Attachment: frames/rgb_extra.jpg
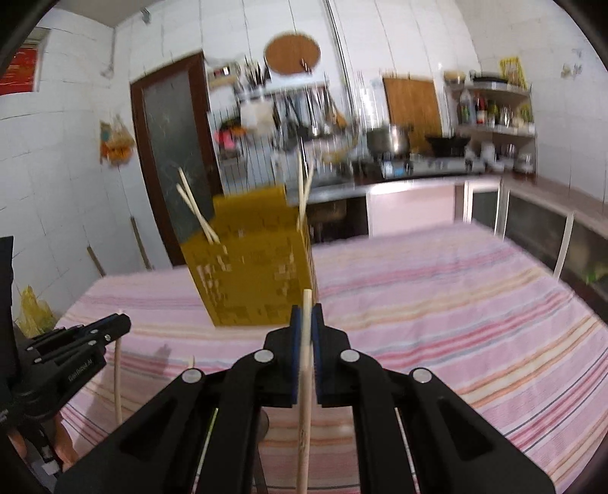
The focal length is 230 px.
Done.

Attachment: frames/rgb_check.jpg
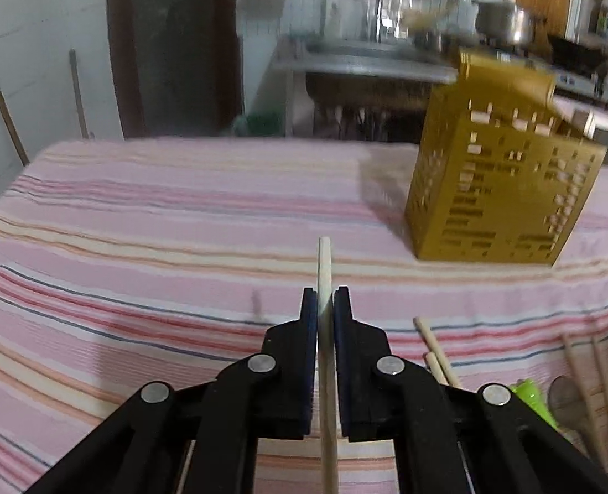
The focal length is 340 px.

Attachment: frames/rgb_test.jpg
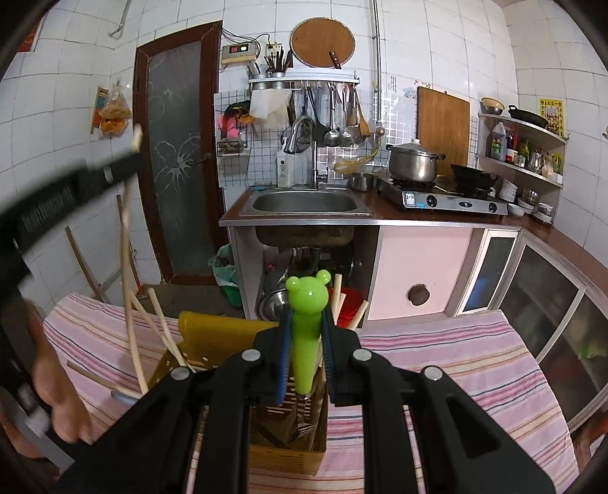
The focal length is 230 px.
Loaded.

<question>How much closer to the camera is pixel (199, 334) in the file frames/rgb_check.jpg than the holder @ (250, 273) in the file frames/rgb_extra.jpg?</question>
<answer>5.0 centimeters.</answer>
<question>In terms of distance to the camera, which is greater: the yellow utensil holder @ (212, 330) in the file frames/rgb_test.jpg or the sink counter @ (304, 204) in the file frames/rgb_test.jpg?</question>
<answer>The sink counter.</answer>
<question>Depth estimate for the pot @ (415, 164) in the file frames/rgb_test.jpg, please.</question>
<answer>91.2 centimeters.</answer>
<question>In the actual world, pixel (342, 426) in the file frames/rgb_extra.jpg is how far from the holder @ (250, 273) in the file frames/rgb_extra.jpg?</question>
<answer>19.0 centimeters.</answer>
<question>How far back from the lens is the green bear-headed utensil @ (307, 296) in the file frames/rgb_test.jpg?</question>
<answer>10.8 centimeters.</answer>
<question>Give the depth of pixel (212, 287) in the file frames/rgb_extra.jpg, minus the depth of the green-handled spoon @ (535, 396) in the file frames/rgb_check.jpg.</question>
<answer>11.3 centimeters.</answer>
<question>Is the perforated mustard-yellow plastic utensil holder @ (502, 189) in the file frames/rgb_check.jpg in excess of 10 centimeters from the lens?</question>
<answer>Yes.</answer>
